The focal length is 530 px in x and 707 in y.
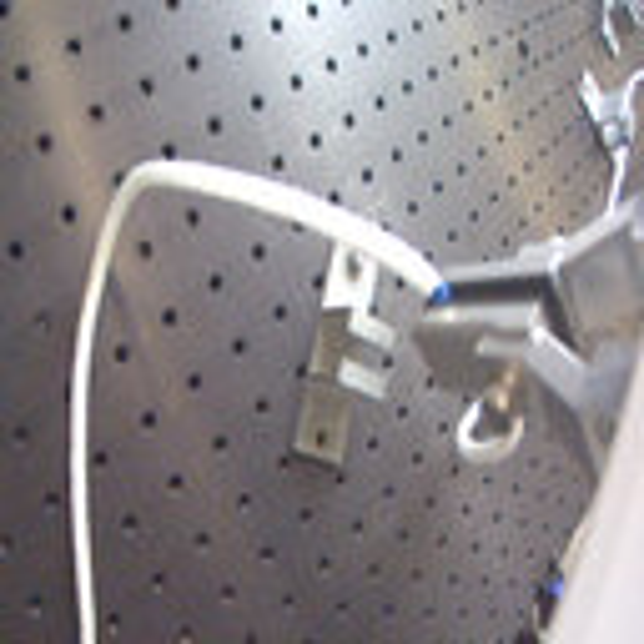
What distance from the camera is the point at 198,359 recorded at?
0.230 m

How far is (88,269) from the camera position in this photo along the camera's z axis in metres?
0.202

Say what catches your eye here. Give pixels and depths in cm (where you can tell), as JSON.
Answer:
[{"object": "cable", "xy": [238, 198]}, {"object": "fixture", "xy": [339, 379], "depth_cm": 23.8}]

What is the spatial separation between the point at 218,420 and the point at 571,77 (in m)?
0.378

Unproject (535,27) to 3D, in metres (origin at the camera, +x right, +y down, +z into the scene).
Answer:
(0.172, -0.185, 0.387)

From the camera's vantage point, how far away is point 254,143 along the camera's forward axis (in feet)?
0.806

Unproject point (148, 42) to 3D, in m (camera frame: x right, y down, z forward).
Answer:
(-0.080, -0.096, 0.215)

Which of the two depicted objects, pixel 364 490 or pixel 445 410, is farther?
pixel 445 410

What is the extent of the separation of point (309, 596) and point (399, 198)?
0.565 ft

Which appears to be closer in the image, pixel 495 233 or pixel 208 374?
pixel 208 374

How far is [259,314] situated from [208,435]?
0.159 feet

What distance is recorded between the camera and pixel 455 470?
1.074 ft

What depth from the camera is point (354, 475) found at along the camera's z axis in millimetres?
279

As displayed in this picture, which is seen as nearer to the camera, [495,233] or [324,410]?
[324,410]

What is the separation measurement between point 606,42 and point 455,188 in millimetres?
292

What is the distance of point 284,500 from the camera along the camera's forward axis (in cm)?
25.4

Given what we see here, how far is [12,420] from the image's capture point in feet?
0.604

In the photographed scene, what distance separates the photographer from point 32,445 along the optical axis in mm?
188
